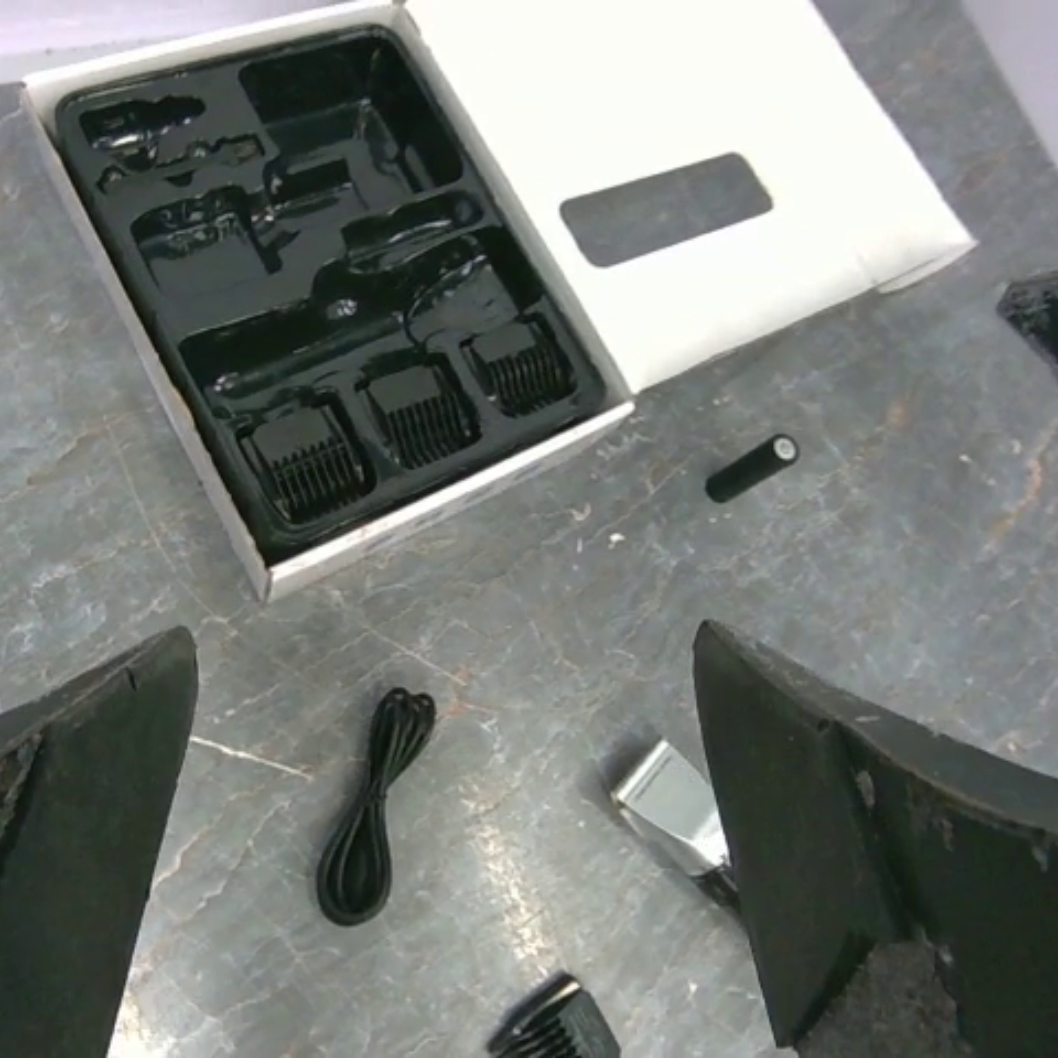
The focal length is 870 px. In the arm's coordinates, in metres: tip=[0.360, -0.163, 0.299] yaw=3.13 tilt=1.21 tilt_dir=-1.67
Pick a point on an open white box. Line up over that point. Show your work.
Open white box: pixel (441, 497)
Spot straight below the gripper: (308, 755)
Gap right in the image ≈ 0.052 m
Gap up in the image ≈ 0.116 m
Image right, in the arm's axes = (cos(yaw), sin(yaw)) = (cos(3.13), sin(3.13)) = (-1.000, 0.012)
Image up, in the arm's axes = (-sin(yaw), cos(yaw)) = (-0.012, -1.000)
Move = gap right × image right + gap up × image up = 0.052 × (-1.000, 0.012) + 0.116 × (-0.012, -1.000) = (-0.053, -0.115) m
Goal = tip + move = (0.360, -0.163) + (-0.053, -0.115) = (0.307, -0.278) m
Length of the move = √((-0.053)² + (-0.115)²) = 0.127 m
Already lined up (within 0.02 m)? 0.127 ≥ 0.02, so no
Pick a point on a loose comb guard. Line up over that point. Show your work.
Loose comb guard: pixel (547, 1026)
Spot straight below the gripper: (308, 755)
Gap right in the image ≈ 0.115 m
Gap up in the image ≈ -0.121 m
Image right, in the arm's axes = (cos(yaw), sin(yaw)) = (cos(3.13), sin(3.13)) = (-1.000, 0.012)
Image up, in the arm's axes = (-sin(yaw), cos(yaw)) = (-0.012, -1.000)
Move = gap right × image right + gap up × image up = 0.115 × (-1.000, 0.012) + (-0.121) × (-0.012, -1.000) = (-0.114, 0.122) m
Goal = tip + move = (0.360, -0.163) + (-0.114, 0.122) = (0.246, -0.041) m
Length of the move = √((-0.114)² + 0.122²) = 0.167 m
Already lined up (within 0.02 m)? 0.167 ≥ 0.02, so no
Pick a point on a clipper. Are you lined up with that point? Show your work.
Clipper: pixel (673, 805)
Spot straight below the gripper: (308, 755)
Gap right in the image ≈ 0.176 m
Gap up in the image ≈ -0.023 m
Image right, in the arm's axes = (cos(yaw), sin(yaw)) = (cos(3.13), sin(3.13)) = (-1.000, 0.012)
Image up, in the arm's axes = (-sin(yaw), cos(yaw)) = (-0.012, -1.000)
Move = gap right × image right + gap up × image up = 0.176 × (-1.000, 0.012) + (-0.023) × (-0.012, -1.000) = (-0.176, 0.025) m
Goal = tip + move = (0.360, -0.163) + (-0.176, 0.025) = (0.184, -0.138) m
Length of the move = √((-0.176)² + 0.025²) = 0.178 m
Lined up (within 0.02 m)? 0.178 ≥ 0.02, so no
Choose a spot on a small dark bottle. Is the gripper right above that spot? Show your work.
Small dark bottle: pixel (752, 468)
Spot straight below the gripper: (308, 755)
Gap right in the image ≈ 0.230 m
Gap up in the image ≈ 0.154 m
Image right, in the arm's axes = (cos(yaw), sin(yaw)) = (cos(3.13), sin(3.13)) = (-1.000, 0.012)
Image up, in the arm's axes = (-sin(yaw), cos(yaw)) = (-0.012, -1.000)
Move = gap right × image right + gap up × image up = 0.230 × (-1.000, 0.012) + 0.154 × (-0.012, -1.000) = (-0.232, -0.151) m
Goal = tip + move = (0.360, -0.163) + (-0.232, -0.151) = (0.128, -0.314) m
Length of the move = √((-0.232)² + (-0.151)²) = 0.277 m
Lined up (within 0.02 m)? 0.277 ≥ 0.02, so no
